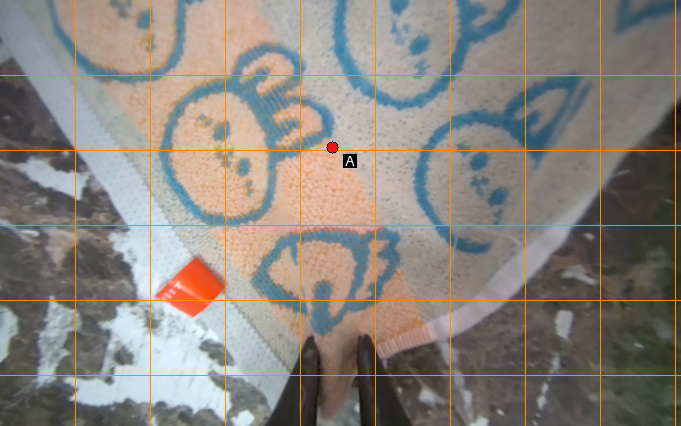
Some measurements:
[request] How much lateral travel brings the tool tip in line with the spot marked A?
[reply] 1 millimetre left
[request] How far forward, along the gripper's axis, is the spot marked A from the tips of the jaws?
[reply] 22 millimetres
